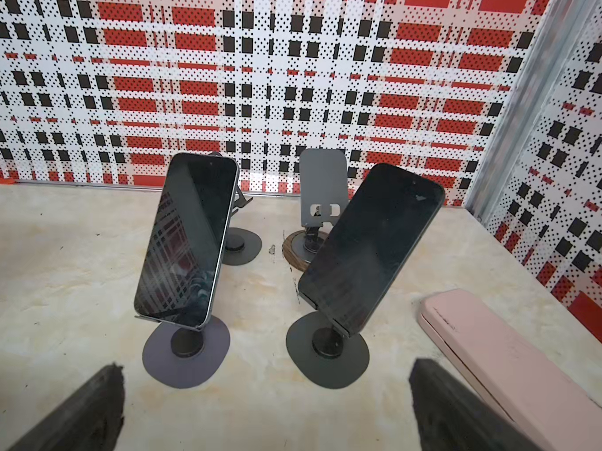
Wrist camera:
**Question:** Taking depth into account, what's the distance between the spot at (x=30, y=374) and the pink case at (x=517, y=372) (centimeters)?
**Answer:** ~44.7 centimeters

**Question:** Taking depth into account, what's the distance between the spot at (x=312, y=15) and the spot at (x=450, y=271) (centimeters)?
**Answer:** ~42.0 centimeters

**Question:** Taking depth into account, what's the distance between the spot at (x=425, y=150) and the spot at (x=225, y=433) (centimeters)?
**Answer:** ~55.7 centimeters

